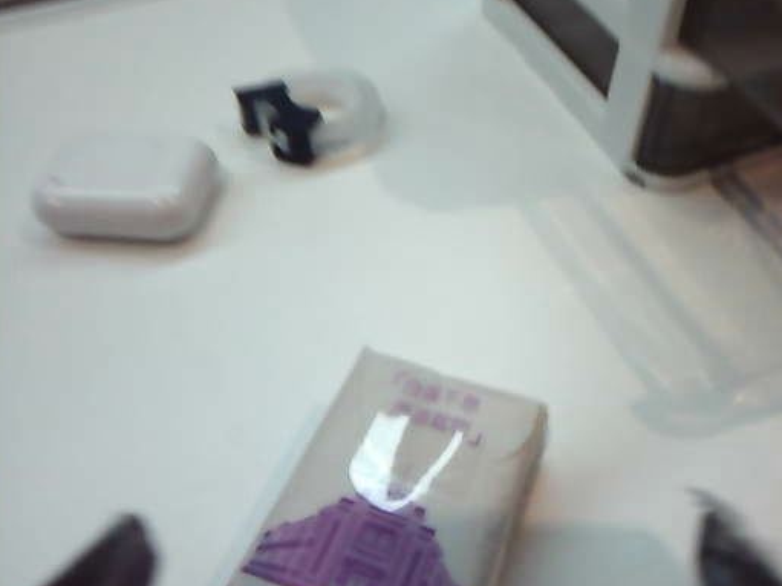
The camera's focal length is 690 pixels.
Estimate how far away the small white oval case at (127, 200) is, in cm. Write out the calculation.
Physical size ~ 4.0 cm
Endpoints: (127, 135), (127, 240)
Size in the image = 240 - 135 = 105 px
Distance from the camera = focal length * physical size / size in the image = 690 * 4.0 / 105 = 26.3 cm
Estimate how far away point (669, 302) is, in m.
0.24
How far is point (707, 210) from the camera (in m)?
0.27
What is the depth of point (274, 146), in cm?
27.8
